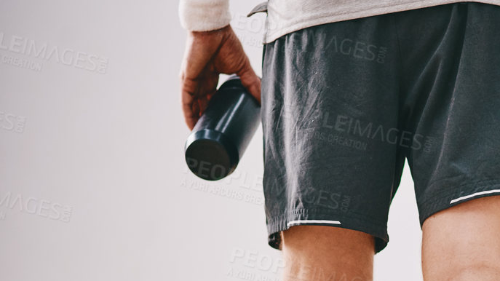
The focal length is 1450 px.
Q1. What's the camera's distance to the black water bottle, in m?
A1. 2.01 m

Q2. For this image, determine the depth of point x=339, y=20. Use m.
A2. 1.81 m

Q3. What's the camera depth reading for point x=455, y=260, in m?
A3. 1.76 m

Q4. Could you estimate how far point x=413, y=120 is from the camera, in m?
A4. 1.85 m

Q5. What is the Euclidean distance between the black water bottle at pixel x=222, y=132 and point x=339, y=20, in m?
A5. 0.29 m

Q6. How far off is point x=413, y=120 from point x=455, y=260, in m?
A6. 0.21 m

